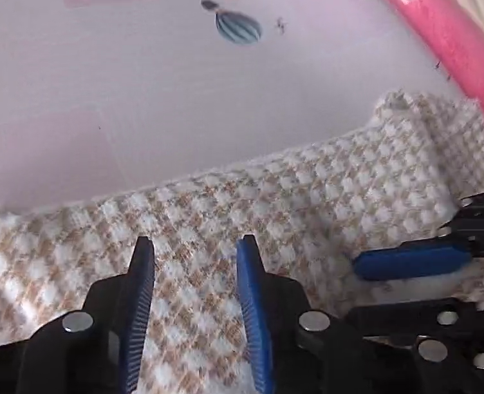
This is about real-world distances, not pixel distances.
Measure how far the spot at (359, 109) and the spot at (269, 182) are from each other. Answer: Around 14.8 cm
hey which is further back, the spot at (12, 366) or the spot at (269, 182) Answer: The spot at (269, 182)
Please tell me the depth of the spot at (67, 38) as seen from the camera. Answer: Around 25.2 cm
9 cm: is the spot at (308, 266) farther than that from the camera? Answer: Yes
Of the spot at (436, 102) and the spot at (106, 389), which one is farther from the camera? Answer: The spot at (436, 102)
Straight-line distance, the spot at (67, 38) to the spot at (12, 366)? Answer: Around 25.1 cm
In this picture, how far from the camera is the spot at (359, 109)? Answer: Around 30.0 cm
